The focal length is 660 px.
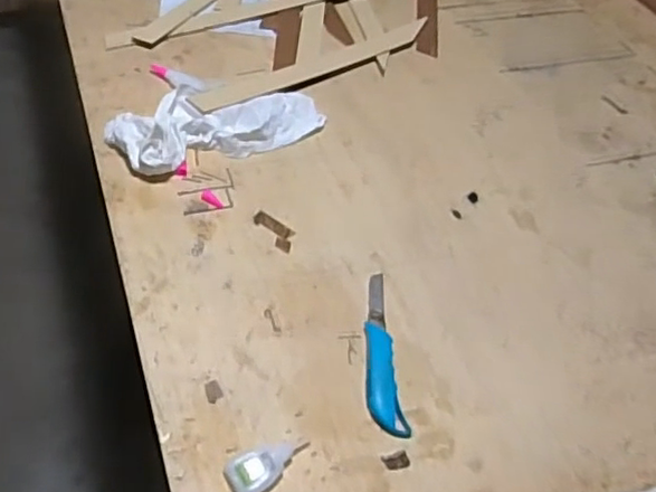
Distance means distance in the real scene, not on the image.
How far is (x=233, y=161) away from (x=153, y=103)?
6.69 inches

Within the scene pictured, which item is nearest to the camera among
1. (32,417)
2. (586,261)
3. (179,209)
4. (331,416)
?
(331,416)

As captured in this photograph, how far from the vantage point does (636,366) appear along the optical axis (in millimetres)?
941

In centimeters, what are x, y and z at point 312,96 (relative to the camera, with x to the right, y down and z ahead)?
(-3.0, -25.6, 111.9)

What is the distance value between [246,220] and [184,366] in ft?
0.759

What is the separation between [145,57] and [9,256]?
104.2 cm

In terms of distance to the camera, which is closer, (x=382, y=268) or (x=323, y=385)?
(x=323, y=385)

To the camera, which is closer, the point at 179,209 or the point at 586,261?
the point at 179,209

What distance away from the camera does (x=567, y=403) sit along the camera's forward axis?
892 mm

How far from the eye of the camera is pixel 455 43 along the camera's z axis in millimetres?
1291

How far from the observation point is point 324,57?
1174mm

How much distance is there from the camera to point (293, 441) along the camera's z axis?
2.501 ft

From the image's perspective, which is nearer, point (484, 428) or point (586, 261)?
point (484, 428)

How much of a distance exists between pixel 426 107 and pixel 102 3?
0.619 m

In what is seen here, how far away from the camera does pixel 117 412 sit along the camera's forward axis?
157.8 centimetres

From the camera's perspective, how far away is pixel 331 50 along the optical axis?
1193mm

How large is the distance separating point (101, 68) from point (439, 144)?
0.581 metres

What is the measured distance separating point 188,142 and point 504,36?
2.325 feet

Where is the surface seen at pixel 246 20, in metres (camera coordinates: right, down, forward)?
(-0.154, -0.429, 1.211)

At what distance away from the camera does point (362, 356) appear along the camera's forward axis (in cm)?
85.1

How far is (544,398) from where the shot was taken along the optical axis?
0.894m

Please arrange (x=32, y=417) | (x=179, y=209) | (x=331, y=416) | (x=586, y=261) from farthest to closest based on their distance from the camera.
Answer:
1. (x=32, y=417)
2. (x=586, y=261)
3. (x=179, y=209)
4. (x=331, y=416)

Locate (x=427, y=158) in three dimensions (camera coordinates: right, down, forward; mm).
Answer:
(149, -148, 1114)
